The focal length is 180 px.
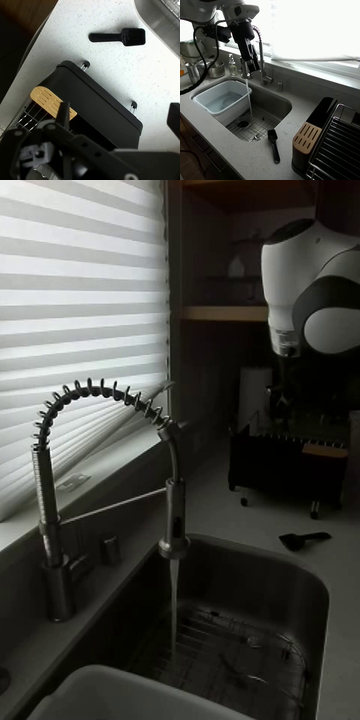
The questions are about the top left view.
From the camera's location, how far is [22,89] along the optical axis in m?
0.741

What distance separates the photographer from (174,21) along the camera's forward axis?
602 mm

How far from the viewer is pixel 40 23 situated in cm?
158.0

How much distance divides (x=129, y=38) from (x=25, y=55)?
0.412m

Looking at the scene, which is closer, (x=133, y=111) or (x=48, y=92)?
(x=48, y=92)

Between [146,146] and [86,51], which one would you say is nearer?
[86,51]

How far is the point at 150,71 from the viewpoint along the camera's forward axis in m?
0.499

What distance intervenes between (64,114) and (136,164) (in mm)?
65

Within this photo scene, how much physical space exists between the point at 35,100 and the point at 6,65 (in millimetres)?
976

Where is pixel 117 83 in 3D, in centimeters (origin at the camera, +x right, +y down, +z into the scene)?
(8.2, -1.9, 55.9)

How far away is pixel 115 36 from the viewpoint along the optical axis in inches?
18.00

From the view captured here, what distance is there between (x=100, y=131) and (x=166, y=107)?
0.245 metres

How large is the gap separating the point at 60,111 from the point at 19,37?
156.5 cm

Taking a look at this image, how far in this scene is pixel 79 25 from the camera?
492 millimetres

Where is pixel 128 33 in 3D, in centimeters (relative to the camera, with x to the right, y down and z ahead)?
(8.8, -13.1, 42.8)

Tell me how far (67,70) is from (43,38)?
0.517 feet

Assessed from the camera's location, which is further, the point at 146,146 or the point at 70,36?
the point at 146,146

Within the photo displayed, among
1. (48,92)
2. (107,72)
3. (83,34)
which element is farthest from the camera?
(107,72)

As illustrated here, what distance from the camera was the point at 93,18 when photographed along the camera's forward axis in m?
0.468

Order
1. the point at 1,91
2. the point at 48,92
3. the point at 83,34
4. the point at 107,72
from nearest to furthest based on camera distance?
the point at 48,92
the point at 83,34
the point at 107,72
the point at 1,91

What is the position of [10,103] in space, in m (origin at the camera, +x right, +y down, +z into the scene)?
(-0.364, 0.064, 0.828)

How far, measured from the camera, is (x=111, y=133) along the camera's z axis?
1.424 ft

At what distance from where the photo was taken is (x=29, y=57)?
62.2 centimetres
